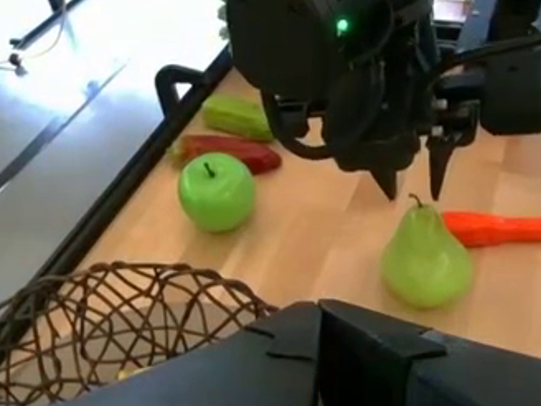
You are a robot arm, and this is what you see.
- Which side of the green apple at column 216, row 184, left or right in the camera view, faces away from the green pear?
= left
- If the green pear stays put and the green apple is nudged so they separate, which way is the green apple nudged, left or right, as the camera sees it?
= left
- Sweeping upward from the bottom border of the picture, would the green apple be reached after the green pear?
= yes
